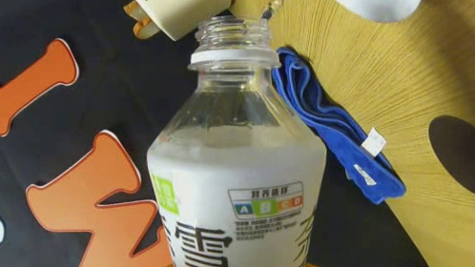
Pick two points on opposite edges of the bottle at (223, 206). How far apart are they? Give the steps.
Actual size ~ 4.8 cm
Opposite edges: (156, 197), (312, 218)
Size in pixels = sqrt((312 - 156)**2 + (218 - 197)**2) = 157 px
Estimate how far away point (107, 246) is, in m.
0.56
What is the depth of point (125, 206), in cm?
56.1
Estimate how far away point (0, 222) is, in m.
0.55
